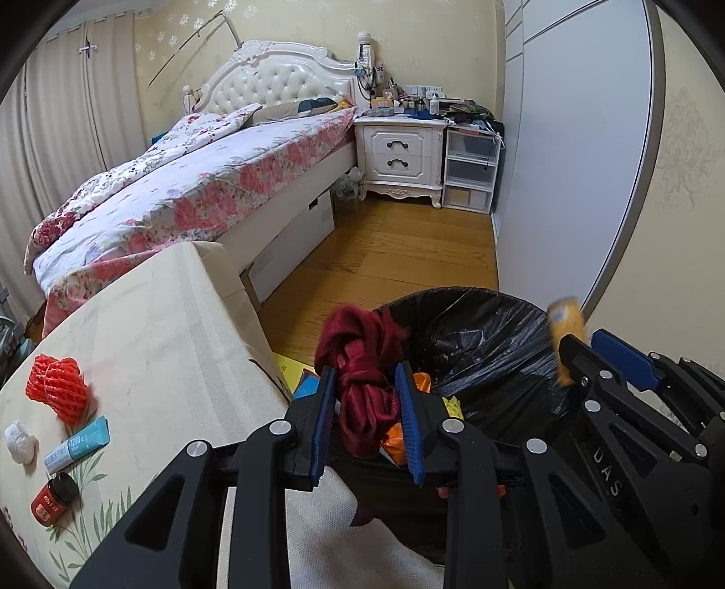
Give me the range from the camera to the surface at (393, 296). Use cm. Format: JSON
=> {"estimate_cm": 112.5}
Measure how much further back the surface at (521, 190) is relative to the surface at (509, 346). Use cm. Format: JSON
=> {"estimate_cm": 61.9}
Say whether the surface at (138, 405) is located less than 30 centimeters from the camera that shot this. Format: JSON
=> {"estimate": true}
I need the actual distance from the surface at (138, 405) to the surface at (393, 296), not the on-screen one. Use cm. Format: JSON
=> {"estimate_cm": 103.1}
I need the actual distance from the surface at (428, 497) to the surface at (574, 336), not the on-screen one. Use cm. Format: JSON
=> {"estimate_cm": 19.0}
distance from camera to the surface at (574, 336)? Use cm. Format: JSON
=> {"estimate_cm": 13.0}
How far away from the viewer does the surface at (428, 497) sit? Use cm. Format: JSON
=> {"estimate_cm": 20.2}
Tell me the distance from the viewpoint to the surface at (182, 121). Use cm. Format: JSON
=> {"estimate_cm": 170.5}
